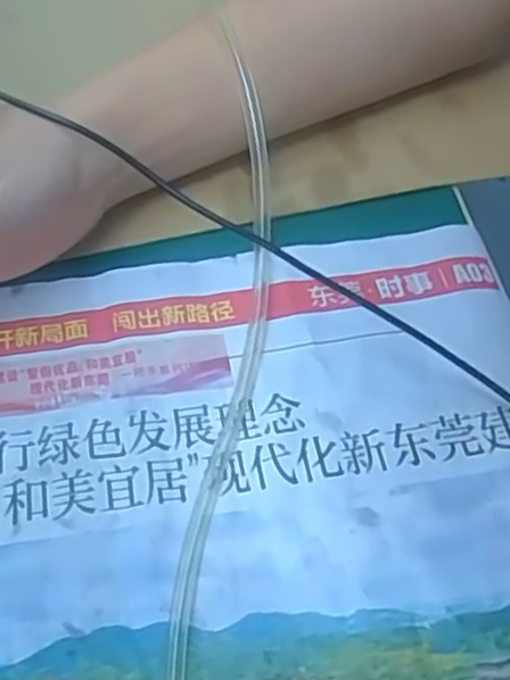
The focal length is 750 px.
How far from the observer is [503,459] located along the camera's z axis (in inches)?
10.82

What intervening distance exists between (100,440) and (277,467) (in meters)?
0.06

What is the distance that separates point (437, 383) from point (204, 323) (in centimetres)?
9.1

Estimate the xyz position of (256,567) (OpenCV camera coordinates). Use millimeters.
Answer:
(0, 75, 253)

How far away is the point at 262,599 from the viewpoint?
0.815 feet

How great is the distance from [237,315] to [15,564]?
0.12 m

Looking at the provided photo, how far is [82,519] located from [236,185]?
163 millimetres

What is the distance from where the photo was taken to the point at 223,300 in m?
0.31

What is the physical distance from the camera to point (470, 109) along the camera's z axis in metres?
0.38

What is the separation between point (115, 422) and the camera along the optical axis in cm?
27.6

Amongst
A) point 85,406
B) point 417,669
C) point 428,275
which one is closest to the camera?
point 417,669

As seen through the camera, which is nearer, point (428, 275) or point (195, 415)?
point (195, 415)

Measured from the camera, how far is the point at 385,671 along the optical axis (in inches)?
9.42

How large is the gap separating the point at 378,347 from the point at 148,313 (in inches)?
3.57

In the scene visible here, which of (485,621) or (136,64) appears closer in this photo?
(485,621)

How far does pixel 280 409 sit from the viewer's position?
0.927ft

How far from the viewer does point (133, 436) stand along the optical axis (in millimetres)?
273

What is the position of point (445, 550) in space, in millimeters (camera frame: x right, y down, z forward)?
(61, 68, 258)

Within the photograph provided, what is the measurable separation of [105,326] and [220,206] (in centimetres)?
8.3

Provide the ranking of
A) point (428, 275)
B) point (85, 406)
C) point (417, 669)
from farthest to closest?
point (428, 275)
point (85, 406)
point (417, 669)

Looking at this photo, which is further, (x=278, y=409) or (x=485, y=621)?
(x=278, y=409)

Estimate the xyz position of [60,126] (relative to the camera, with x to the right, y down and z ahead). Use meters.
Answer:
(-0.071, -0.078, 0.265)

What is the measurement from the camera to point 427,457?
27.5 centimetres
